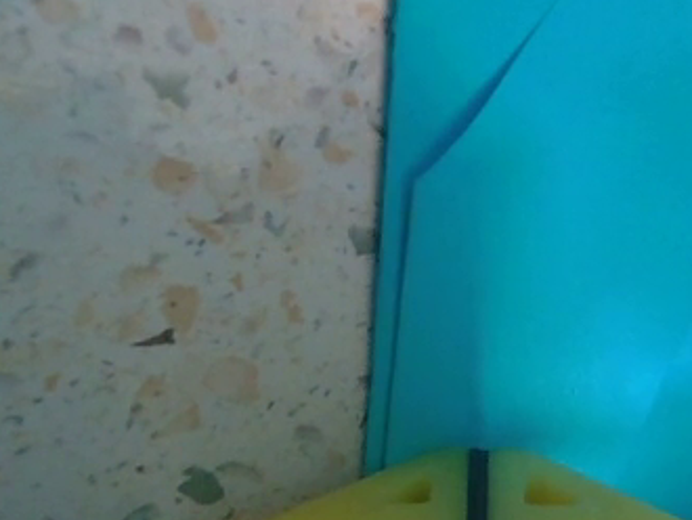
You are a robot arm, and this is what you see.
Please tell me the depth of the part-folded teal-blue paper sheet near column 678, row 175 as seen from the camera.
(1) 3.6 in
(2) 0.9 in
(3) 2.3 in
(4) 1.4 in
1
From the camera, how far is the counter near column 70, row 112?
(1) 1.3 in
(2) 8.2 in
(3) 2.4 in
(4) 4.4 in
3
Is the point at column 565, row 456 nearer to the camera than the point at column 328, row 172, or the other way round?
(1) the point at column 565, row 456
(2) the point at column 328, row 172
2
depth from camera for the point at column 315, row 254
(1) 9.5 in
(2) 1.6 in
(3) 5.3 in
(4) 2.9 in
4
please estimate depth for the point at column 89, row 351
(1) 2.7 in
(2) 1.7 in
1
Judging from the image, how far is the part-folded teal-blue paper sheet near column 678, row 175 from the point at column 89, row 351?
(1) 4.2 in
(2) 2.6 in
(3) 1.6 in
2
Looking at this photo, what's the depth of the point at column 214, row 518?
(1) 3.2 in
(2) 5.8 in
1
